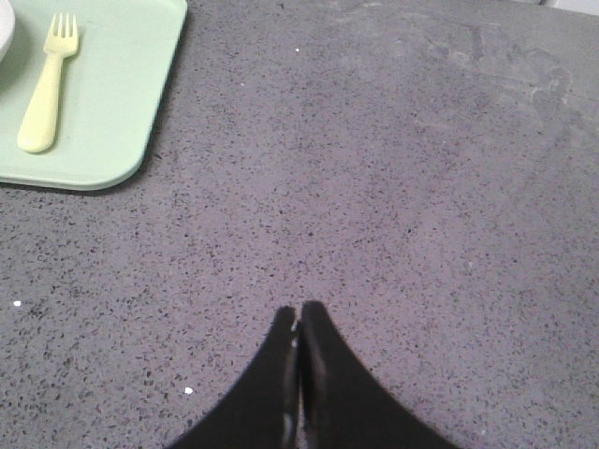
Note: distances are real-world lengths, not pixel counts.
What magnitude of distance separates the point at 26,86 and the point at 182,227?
7.08 inches

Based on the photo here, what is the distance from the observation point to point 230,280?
0.28 meters

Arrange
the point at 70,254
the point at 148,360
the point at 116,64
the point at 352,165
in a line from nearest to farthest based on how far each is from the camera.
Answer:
the point at 148,360 < the point at 70,254 < the point at 352,165 < the point at 116,64

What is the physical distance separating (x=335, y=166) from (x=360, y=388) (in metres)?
0.28

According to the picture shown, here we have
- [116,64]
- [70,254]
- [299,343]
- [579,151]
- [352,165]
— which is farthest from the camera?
[579,151]

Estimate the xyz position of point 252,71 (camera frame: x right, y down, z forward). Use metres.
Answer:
(-0.045, -0.128, 0.412)

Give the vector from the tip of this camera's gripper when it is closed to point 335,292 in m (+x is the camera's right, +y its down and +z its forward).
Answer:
(0.020, 0.016, 0.165)

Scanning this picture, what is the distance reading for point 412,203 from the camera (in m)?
0.34

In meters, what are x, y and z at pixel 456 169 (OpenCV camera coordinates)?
(0.124, -0.036, 0.370)

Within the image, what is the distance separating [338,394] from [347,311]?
20.4cm

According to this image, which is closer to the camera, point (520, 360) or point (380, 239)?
point (520, 360)

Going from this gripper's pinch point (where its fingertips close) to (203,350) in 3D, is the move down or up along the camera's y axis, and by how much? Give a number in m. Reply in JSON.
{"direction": "down", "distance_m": 0.041}

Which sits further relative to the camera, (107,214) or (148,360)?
(107,214)

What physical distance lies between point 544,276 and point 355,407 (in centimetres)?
29.0

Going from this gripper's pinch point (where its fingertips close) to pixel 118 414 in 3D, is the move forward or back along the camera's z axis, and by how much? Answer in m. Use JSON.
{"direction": "forward", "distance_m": 0.105}

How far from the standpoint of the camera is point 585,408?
260mm

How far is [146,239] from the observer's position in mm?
286

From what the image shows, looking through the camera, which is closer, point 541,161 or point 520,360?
point 520,360

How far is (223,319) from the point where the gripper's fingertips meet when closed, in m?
0.15

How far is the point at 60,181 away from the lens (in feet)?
0.95

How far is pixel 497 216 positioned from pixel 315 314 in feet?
0.91

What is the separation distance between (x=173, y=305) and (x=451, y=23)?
1.466 feet

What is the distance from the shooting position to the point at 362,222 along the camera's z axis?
12.65 inches

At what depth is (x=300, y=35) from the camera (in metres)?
0.46

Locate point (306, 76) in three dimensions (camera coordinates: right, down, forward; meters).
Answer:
(0.004, -0.126, 0.419)

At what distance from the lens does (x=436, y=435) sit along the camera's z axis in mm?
64

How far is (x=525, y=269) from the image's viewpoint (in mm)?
316
